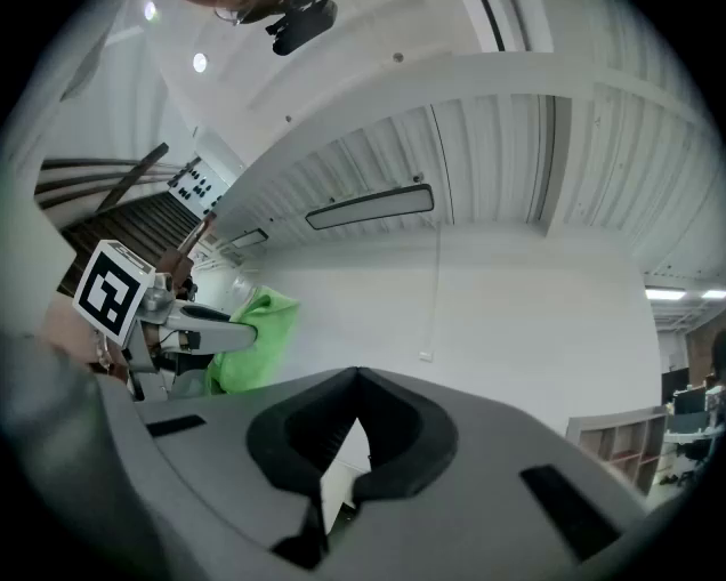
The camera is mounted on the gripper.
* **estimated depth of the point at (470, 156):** 1.0 metres
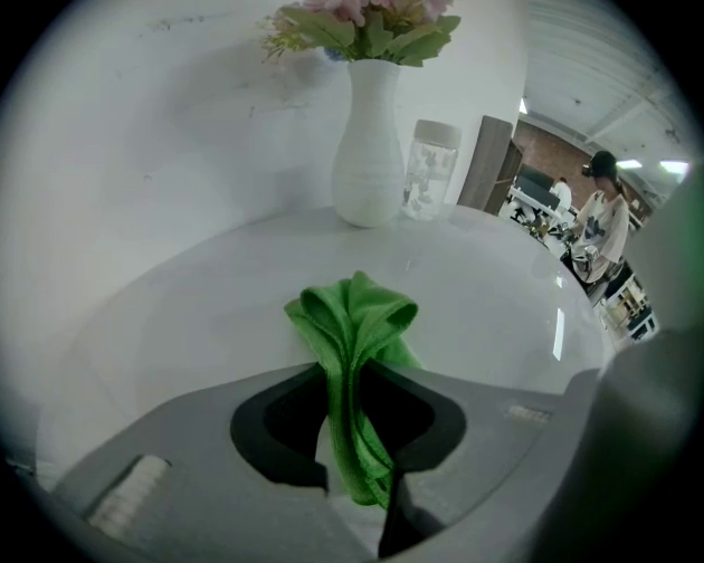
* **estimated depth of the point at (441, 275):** 0.2 metres
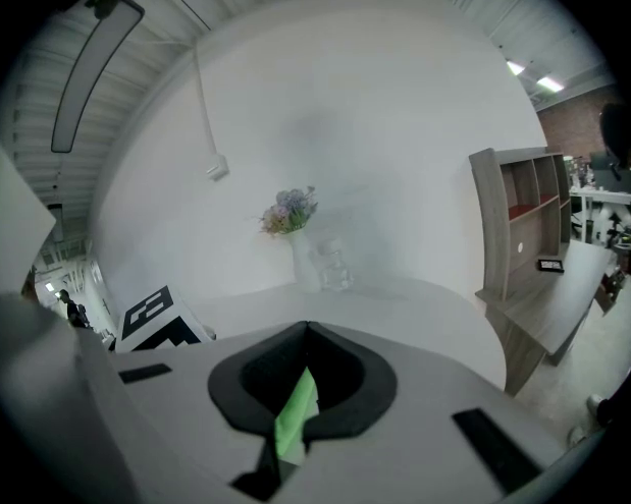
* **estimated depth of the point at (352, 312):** 0.3 metres
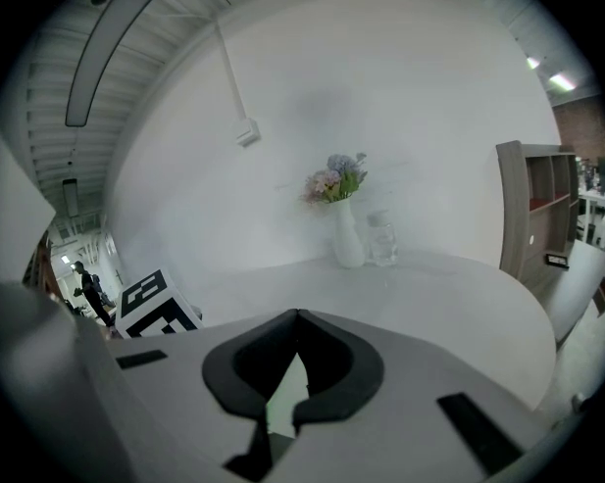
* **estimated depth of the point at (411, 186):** 0.4 metres
